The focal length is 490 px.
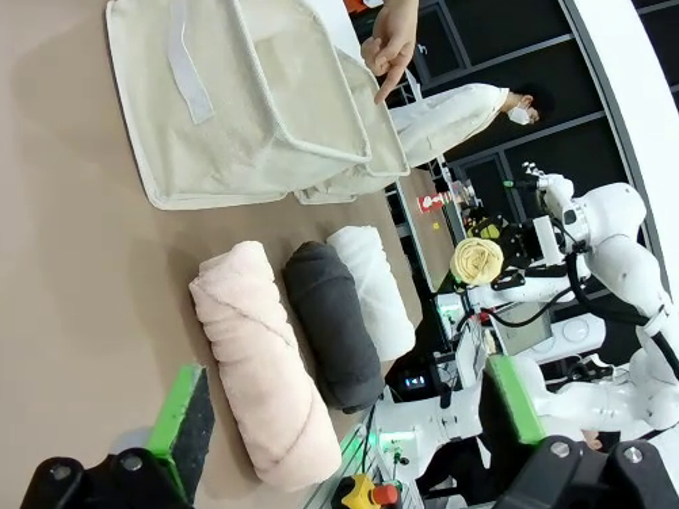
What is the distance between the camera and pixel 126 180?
0.372 meters

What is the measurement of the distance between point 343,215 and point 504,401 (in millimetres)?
734

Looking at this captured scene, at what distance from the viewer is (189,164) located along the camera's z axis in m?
0.385

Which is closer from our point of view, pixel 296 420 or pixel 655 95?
pixel 296 420

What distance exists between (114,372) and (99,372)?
0.044 feet

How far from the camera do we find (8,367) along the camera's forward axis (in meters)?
0.229

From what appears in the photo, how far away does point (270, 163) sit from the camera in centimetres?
40.4

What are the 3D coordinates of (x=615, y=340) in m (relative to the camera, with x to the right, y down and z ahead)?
(2.633, 0.840, 4.137)

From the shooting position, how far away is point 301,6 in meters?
0.563

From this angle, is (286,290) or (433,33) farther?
(433,33)

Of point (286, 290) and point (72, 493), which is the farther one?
point (286, 290)

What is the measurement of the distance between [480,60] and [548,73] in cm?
66.4

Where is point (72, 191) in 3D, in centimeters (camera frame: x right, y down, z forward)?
(-19.1, -4.4, 31.3)

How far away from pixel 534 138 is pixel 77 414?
15.103 feet

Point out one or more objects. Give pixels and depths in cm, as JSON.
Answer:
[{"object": "pink towel", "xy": [262, 358], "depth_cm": 38.2}]

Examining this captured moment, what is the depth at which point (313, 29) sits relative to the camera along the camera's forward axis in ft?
1.984

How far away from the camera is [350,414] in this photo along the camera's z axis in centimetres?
63.7

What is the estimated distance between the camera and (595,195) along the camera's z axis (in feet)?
2.546
